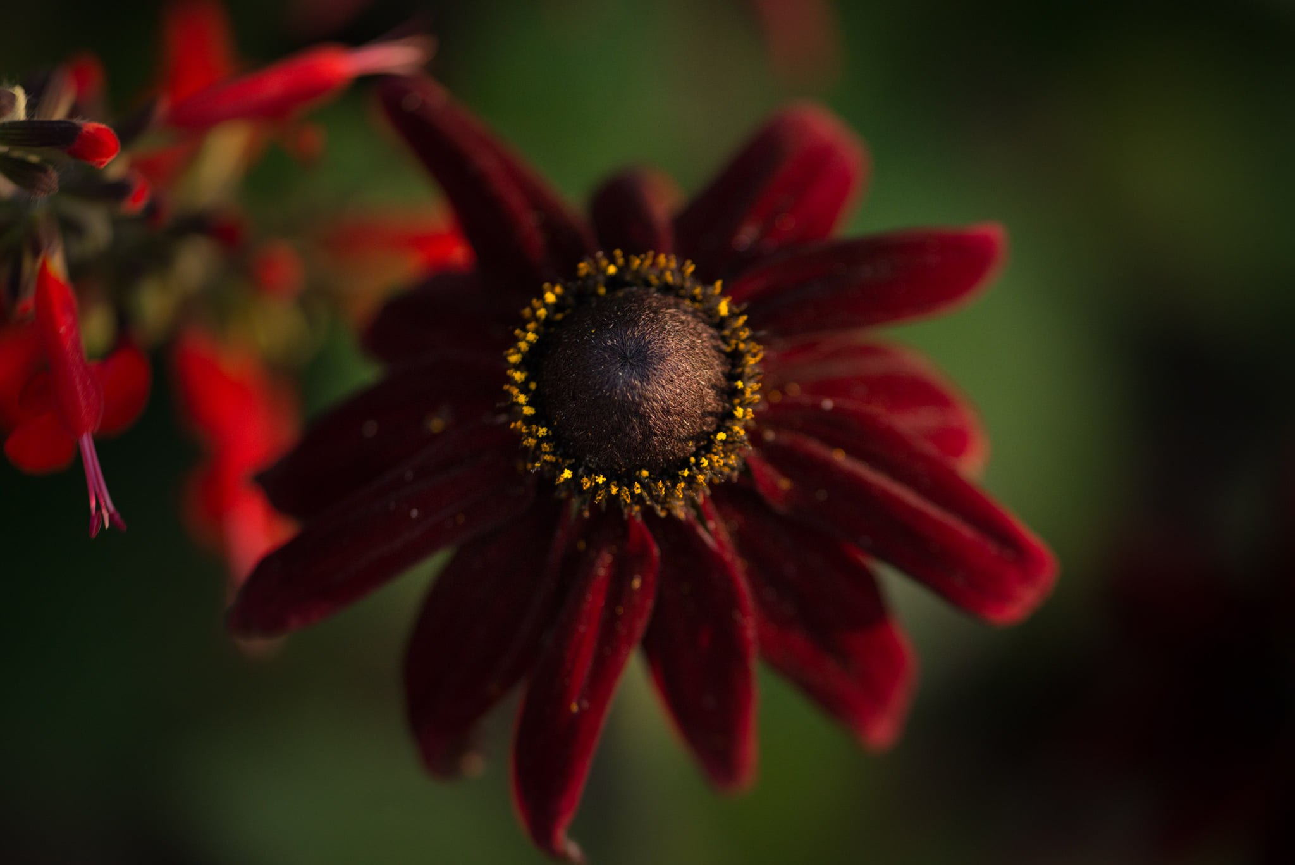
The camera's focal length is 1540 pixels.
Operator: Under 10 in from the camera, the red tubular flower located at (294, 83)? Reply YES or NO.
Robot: YES.
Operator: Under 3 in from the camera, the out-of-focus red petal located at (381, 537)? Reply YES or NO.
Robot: NO.
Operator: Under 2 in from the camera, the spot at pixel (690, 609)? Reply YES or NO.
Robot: NO.
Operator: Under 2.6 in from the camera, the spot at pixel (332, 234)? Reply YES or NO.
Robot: NO.
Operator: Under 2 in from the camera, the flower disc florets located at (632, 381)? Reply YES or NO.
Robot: NO.
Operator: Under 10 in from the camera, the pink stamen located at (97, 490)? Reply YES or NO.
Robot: YES.
